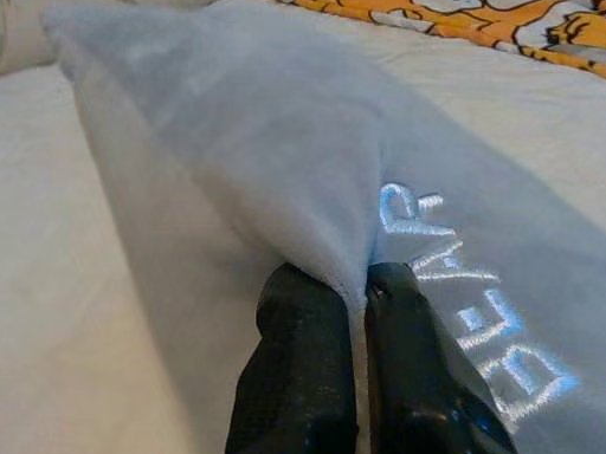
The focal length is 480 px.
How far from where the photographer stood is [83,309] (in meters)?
0.410

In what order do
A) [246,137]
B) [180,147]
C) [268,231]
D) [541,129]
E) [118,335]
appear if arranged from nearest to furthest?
[268,231], [246,137], [180,147], [118,335], [541,129]

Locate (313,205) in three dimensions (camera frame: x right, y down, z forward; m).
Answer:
(0.002, -0.004, 0.090)

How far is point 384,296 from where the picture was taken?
7.7 centimetres

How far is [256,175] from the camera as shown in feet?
0.340

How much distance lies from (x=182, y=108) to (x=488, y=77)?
1.920ft

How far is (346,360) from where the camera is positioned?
2.64 inches

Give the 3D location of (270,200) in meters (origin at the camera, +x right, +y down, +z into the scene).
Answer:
(-0.006, -0.005, 0.094)

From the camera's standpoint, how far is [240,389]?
66mm

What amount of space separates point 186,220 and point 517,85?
596 mm

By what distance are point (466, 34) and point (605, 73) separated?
21.4cm

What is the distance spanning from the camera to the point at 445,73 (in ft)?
2.185

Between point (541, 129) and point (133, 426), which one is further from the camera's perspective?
point (541, 129)

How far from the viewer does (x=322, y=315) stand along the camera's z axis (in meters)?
0.072

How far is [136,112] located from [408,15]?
759 mm

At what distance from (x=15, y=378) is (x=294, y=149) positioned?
356mm

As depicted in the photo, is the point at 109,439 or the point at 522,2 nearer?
the point at 109,439

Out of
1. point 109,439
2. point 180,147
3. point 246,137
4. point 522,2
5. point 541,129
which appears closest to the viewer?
point 246,137

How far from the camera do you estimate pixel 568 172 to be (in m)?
0.468

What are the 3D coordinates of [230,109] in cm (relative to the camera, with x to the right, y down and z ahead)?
(-2.1, -3.3, 13.8)

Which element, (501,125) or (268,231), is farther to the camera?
(501,125)

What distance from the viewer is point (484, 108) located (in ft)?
1.897

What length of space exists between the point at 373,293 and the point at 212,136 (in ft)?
0.237
